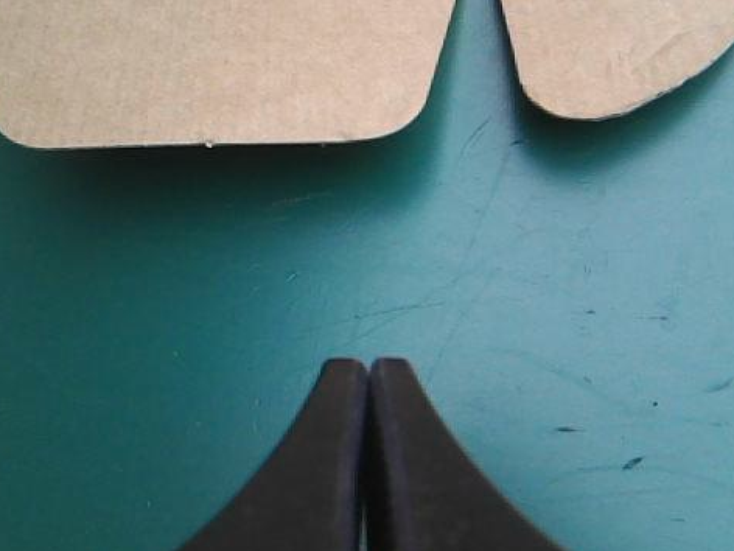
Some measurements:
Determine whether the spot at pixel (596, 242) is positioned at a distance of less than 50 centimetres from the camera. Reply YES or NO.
YES

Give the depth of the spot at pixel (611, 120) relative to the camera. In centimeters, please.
24.2 centimetres

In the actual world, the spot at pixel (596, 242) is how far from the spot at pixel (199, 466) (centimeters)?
13.5 centimetres

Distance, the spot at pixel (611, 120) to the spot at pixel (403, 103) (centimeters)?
6.9 centimetres

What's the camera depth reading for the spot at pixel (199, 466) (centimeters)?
23.2 centimetres

